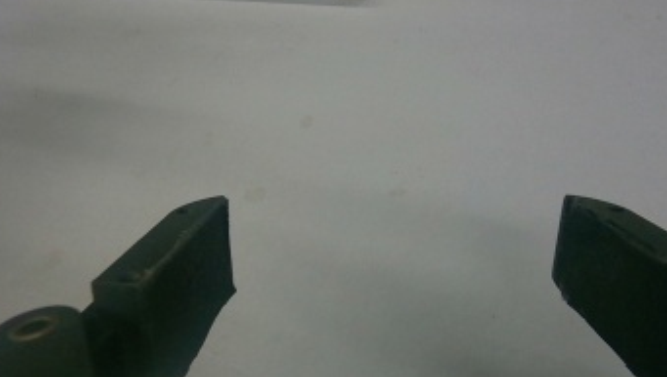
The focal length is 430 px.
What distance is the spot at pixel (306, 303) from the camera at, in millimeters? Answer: 145 millimeters
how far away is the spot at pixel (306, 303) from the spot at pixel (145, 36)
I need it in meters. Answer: 0.220 meters
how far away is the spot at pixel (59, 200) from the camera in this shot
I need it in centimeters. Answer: 20.4 centimeters
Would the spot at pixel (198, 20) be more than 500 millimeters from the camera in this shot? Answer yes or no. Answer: No
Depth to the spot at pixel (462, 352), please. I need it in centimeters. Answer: 12.5 centimeters
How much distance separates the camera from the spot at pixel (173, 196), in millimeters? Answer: 189 millimeters
